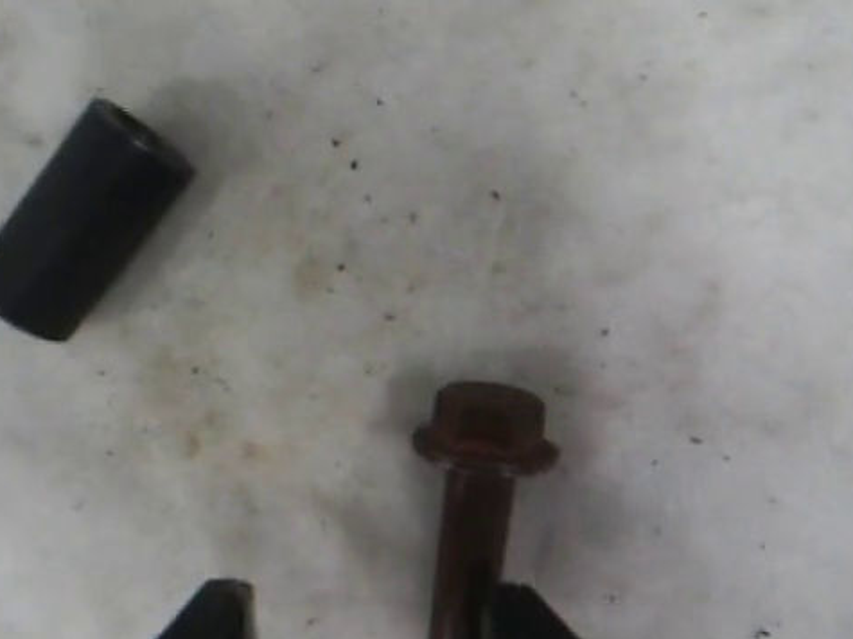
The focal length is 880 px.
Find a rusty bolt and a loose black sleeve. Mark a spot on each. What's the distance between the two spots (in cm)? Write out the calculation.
Rusty bolt: pixel (473, 591), depth ≈ 12.8 cm
Loose black sleeve: pixel (78, 219), depth ≈ 13.0 cm
Offset across the image ≈ 7.9 cm
Depth offset = 13.0 − 12.8 = 0.2 cm
Straight-line distance = √(offset across the image² + depth offset²) = √(7.9² + 0.2²) = 7.9 cm
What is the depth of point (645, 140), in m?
0.128
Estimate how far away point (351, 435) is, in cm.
14.2
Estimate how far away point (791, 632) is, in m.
0.131
